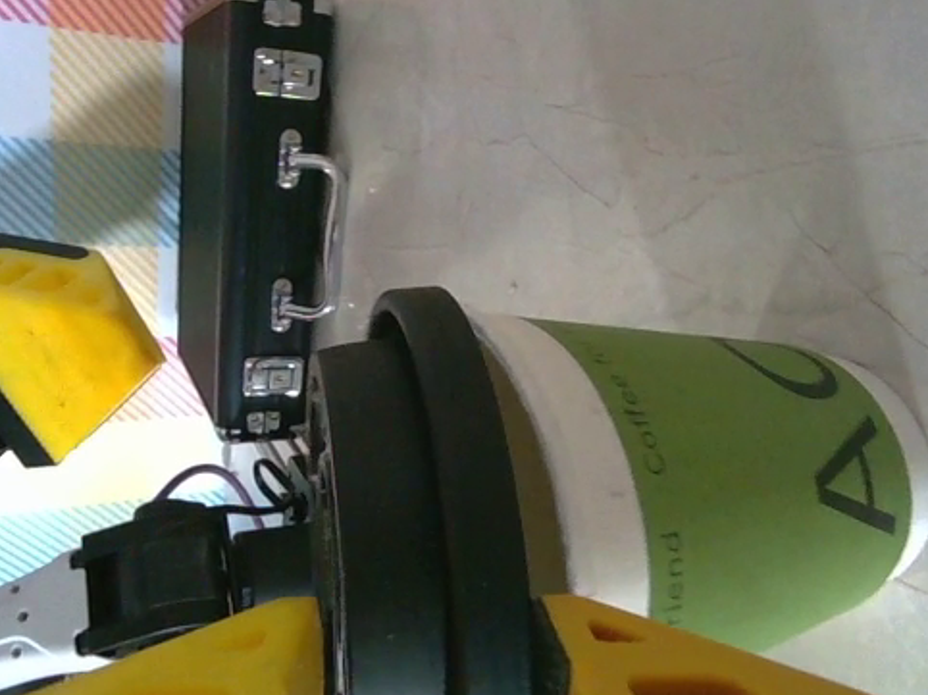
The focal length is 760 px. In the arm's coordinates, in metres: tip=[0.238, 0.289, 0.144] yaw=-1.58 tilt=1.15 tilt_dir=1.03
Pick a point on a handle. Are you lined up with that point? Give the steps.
Handle: pixel (293, 158)
Spot straight below the gripper: (468, 630)
Error right in the picture ≈ -0.363 m
Error up in the picture ≈ 0.166 m
Picture right, in the arm's axes = (cos(yaw), sin(yaw)) = (cos(-1.58), sin(-1.58)) = (-0.009, -1.000)
Picture up, in the arm's axes = (-sin(yaw), cos(yaw)) = (1.000, -0.009)
Move = error right * picture right + error up * picture up = -0.363 * (-0.009, -1.000) + 0.166 * (1.000, -0.009) = (0.169, 0.362) m
Target = tip + move = (0.238, 0.289) + (0.169, 0.362) = (0.407, 0.651) m
Distance to move = sqrt(0.169^2 + 0.362^2) = 0.400 m
Lined up (within 0.02 m)? 0.400 >= 0.02, so no
